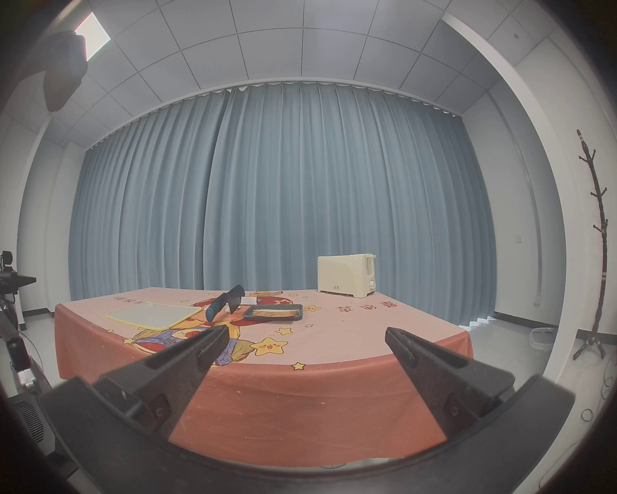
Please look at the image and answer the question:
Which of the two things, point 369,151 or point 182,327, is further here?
point 369,151

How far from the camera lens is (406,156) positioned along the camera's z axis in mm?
1406

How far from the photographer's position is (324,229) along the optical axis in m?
1.31

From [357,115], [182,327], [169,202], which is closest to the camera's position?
[182,327]

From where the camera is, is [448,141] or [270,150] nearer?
[270,150]

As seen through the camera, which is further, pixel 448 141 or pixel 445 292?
pixel 448 141

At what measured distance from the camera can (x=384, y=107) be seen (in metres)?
1.45

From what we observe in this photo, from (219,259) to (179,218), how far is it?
54.0cm

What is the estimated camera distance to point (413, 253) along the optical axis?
4.402ft

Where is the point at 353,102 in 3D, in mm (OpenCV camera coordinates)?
(489, -1565, 1422)

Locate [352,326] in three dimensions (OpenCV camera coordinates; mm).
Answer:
(95, 174, 338)

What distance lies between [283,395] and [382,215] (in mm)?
1434

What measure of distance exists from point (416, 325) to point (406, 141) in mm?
1884

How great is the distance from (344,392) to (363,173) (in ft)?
5.00

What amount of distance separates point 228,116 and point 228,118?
0.03 metres

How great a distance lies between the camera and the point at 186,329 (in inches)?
11.75

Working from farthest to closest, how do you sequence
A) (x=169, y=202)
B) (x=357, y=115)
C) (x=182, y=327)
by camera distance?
(x=357, y=115) → (x=169, y=202) → (x=182, y=327)

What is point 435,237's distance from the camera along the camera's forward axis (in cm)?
135.6

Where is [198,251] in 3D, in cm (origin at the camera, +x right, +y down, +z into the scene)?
(-90.5, 3.8, 121.6)

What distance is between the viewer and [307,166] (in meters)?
1.34

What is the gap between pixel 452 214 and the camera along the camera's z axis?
1.37 meters

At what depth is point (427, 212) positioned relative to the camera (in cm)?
137.0

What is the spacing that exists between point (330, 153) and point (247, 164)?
2.407ft
